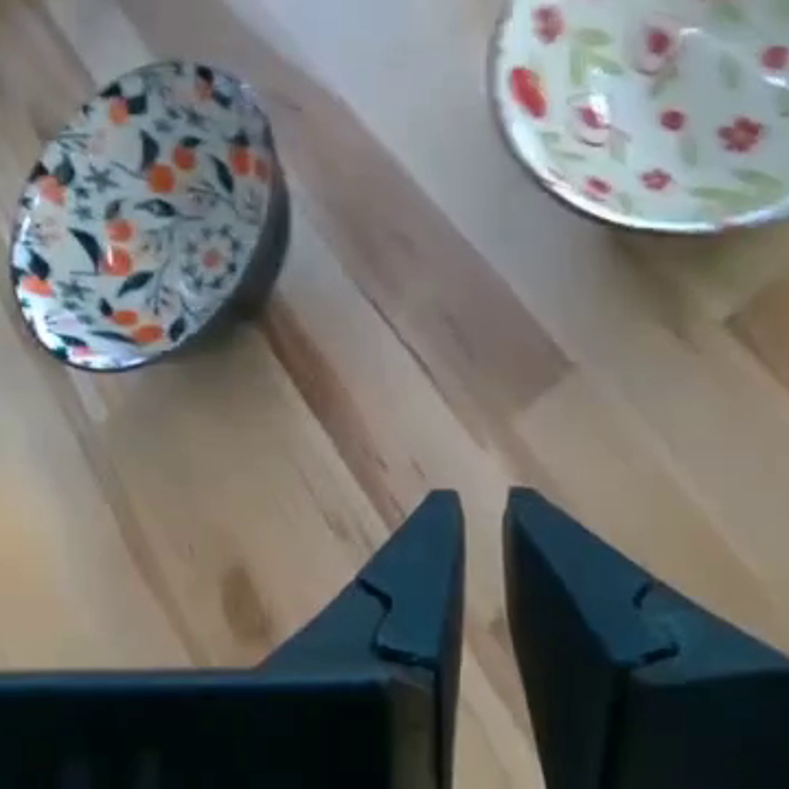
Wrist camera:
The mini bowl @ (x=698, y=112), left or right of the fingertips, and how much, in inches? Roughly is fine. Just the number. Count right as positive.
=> 3
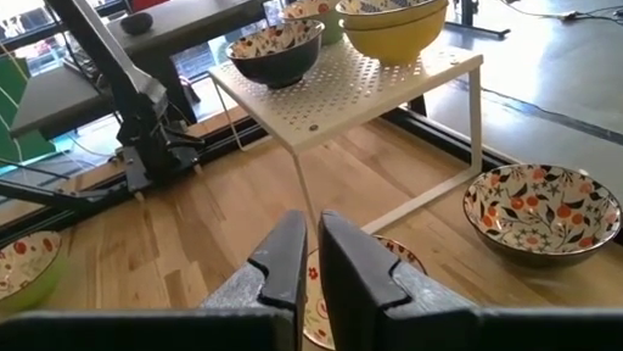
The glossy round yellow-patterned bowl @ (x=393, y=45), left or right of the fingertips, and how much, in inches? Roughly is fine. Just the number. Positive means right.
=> 4
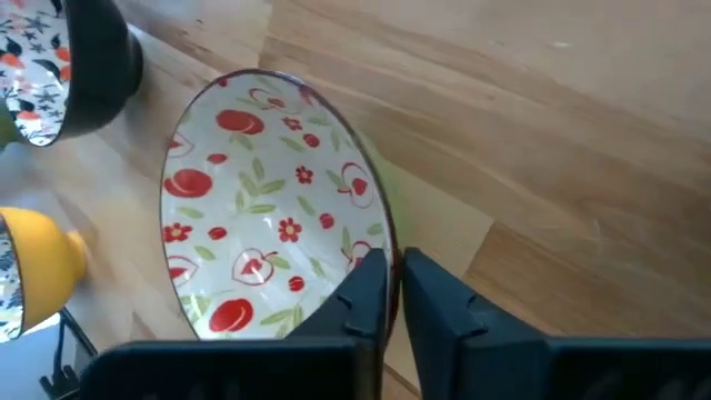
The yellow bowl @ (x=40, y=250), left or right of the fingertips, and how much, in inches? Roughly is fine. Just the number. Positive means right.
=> -11
